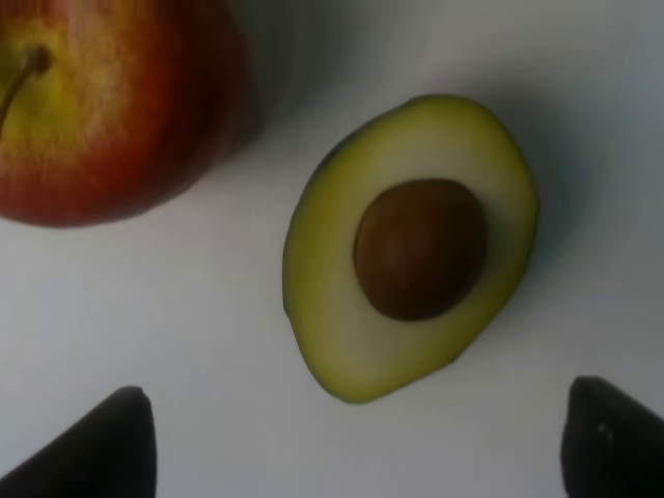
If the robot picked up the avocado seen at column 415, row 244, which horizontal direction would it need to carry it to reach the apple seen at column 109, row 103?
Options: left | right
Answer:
left
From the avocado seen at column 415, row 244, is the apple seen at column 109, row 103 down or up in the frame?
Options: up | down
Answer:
up
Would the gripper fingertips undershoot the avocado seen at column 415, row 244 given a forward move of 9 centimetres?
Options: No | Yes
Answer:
No
